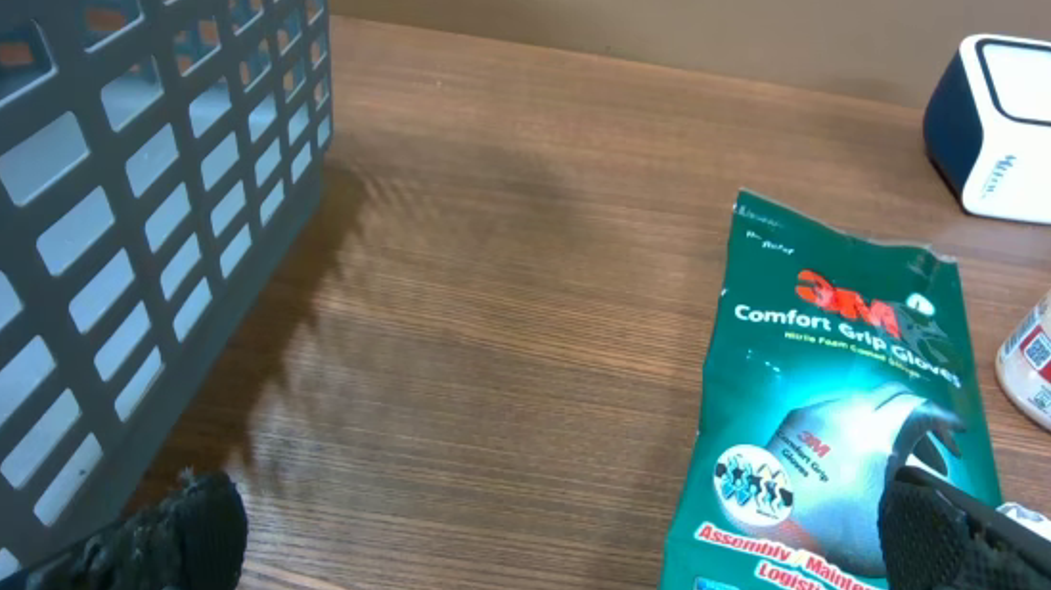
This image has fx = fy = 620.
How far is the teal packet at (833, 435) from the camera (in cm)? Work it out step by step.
Real size ≈ 13.2 cm
Opposite edges: (701, 408), (994, 469)
Apparent size = √((994 − 701)² + (469 − 408)²) = 299 px
Distance from the camera = focal length × real size ÷ apparent size = 620 × 13.2 ÷ 299 = 27.4 cm
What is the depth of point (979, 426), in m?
0.29
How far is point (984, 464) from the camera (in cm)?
27.0
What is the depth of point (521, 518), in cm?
24.6
